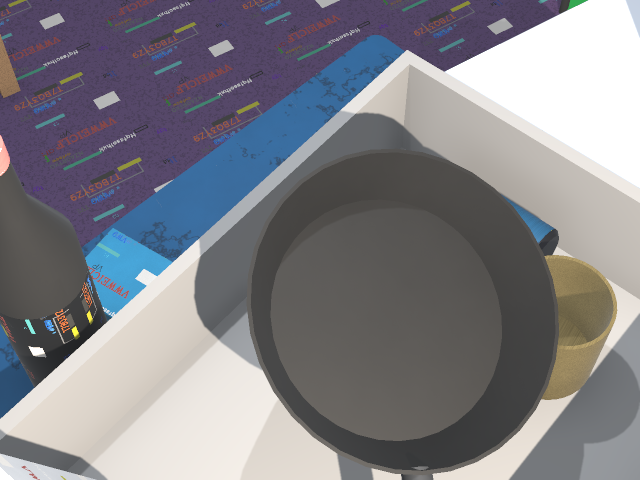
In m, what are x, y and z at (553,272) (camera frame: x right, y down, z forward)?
(0.193, 0.027, 0.864)

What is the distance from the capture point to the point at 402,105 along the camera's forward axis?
96.8 cm

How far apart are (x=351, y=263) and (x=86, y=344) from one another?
0.678 feet

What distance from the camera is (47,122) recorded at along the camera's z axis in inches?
83.44

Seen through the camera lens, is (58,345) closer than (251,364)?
Yes

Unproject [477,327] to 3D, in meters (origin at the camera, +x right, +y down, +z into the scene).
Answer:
(0.122, 0.068, 0.809)

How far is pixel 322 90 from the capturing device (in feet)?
3.513

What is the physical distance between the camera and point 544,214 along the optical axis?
0.940 m

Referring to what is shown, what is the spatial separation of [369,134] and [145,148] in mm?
1204

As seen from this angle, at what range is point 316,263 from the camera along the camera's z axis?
786 millimetres

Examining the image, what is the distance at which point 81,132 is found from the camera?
2.104 meters

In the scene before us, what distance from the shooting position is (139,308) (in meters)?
0.791

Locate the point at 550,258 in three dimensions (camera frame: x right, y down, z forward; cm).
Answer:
(18.7, 1.5, 84.5)

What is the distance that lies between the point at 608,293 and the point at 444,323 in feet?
0.456

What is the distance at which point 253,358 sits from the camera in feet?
2.945

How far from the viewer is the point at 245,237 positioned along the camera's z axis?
2.827 ft

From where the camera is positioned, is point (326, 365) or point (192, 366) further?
point (192, 366)

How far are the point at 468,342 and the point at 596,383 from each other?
0.149 meters

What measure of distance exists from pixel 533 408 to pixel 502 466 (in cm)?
10.3

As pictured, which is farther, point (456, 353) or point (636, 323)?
point (636, 323)

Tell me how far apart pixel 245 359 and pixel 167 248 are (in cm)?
13.9
